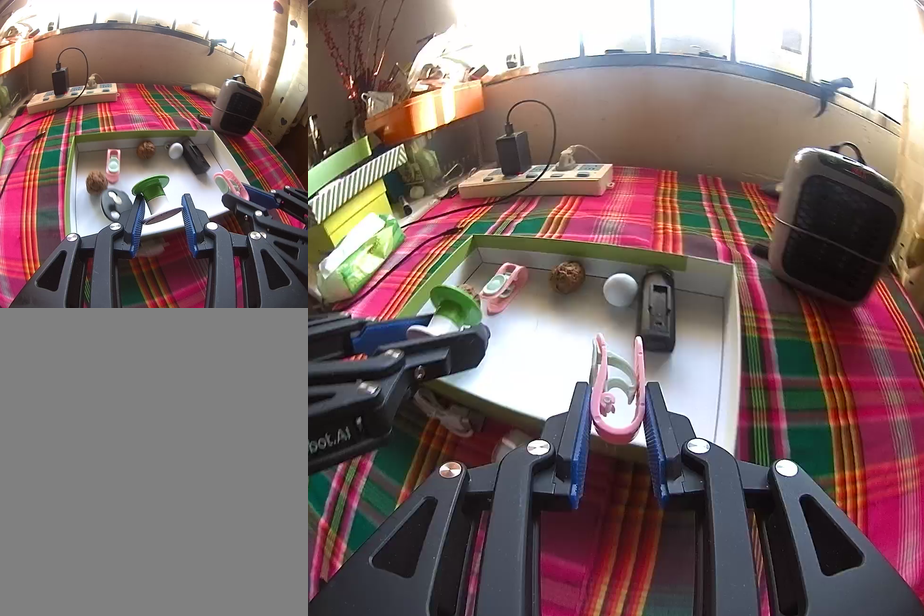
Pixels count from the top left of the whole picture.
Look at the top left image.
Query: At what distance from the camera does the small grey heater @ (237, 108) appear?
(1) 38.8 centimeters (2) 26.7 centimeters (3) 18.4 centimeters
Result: (2) 26.7 centimeters
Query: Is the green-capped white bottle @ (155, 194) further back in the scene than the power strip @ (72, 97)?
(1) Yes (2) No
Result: (2) No
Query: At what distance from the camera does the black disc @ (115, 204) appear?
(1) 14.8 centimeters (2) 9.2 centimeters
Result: (1) 14.8 centimeters
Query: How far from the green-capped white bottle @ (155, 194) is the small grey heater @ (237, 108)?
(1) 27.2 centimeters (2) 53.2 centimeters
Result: (1) 27.2 centimeters
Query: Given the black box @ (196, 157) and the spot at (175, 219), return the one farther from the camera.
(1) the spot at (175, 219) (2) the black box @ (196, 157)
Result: (2) the black box @ (196, 157)
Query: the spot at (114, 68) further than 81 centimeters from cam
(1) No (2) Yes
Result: (1) No
